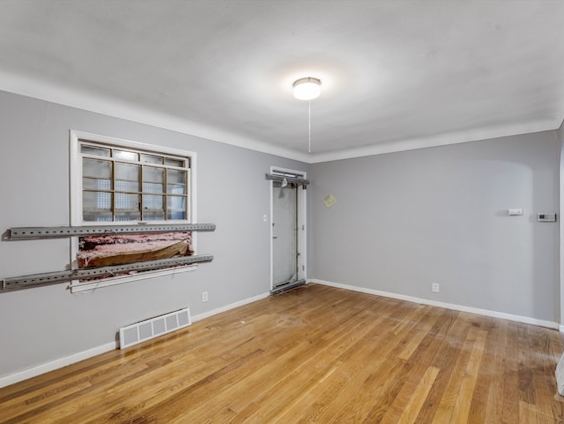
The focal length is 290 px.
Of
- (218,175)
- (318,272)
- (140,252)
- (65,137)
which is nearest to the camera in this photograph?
(65,137)

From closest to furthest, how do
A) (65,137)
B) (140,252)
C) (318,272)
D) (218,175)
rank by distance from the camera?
(65,137) < (140,252) < (218,175) < (318,272)

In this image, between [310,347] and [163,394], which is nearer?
[163,394]

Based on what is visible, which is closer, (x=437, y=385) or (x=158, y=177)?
(x=437, y=385)

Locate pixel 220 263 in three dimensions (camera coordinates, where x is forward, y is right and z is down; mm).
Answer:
(3980, -867, 721)

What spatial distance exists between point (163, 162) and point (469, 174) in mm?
4089

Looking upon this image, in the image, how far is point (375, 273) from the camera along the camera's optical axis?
16.3 feet

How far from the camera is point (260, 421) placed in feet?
6.27

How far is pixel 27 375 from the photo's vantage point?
2294 millimetres

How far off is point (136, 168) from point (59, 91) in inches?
37.3

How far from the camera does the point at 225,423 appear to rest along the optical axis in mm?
1881

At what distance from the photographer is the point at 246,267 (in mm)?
4371

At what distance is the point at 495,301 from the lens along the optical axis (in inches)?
156

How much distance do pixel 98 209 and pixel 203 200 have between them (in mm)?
1254

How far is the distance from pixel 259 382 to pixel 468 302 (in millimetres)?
3312

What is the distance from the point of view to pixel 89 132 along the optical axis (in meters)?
2.70

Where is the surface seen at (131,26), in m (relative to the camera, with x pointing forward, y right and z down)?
(1.70, -0.92, -1.13)

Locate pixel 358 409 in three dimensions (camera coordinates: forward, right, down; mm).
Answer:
(2068, 535, 1397)

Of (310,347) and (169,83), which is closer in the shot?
(169,83)

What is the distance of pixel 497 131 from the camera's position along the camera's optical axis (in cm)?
391

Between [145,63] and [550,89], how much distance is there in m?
3.50

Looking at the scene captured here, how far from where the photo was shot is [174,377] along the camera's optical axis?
238 cm

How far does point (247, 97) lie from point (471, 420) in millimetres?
3104
